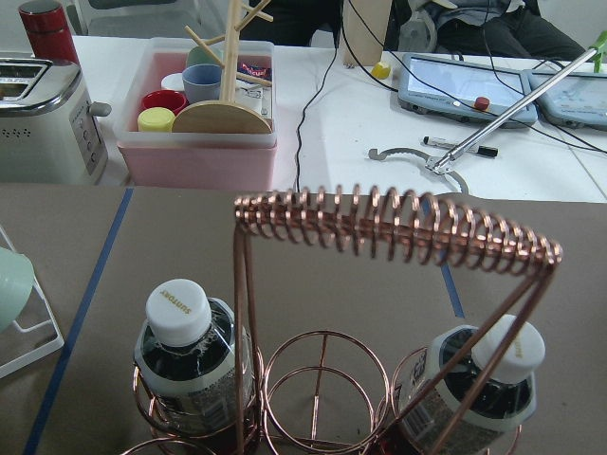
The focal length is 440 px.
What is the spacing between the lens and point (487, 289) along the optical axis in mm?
510

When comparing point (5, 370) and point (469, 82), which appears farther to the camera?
point (469, 82)

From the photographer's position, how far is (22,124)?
57.2 centimetres

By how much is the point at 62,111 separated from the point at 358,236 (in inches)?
23.84

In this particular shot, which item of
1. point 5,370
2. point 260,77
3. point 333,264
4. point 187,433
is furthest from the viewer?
point 260,77

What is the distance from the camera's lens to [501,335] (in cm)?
22.4

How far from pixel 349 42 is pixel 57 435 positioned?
38.23 inches

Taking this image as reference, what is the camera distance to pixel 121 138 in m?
0.642

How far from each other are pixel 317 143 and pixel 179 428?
0.660 metres

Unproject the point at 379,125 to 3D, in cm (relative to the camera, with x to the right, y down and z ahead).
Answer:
(15.8, -21.8, 92.2)

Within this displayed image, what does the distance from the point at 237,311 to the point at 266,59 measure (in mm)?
802

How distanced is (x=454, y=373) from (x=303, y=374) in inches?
8.24

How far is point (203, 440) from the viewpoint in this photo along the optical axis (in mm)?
290

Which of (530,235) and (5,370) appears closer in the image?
(530,235)

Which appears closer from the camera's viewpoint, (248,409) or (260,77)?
(248,409)

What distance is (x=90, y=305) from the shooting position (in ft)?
1.519

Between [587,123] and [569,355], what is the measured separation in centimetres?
69.3

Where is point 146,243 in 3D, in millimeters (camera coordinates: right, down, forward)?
(-188, 16, 527)

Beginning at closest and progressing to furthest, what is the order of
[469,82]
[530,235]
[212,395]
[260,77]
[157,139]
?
[530,235] → [212,395] → [157,139] → [260,77] → [469,82]

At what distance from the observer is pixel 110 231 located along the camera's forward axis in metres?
0.536

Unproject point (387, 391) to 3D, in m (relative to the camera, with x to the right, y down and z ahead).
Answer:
(0.059, 0.114, 0.311)

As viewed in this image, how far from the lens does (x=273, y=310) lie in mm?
474

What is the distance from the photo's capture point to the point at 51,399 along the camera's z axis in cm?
39.3
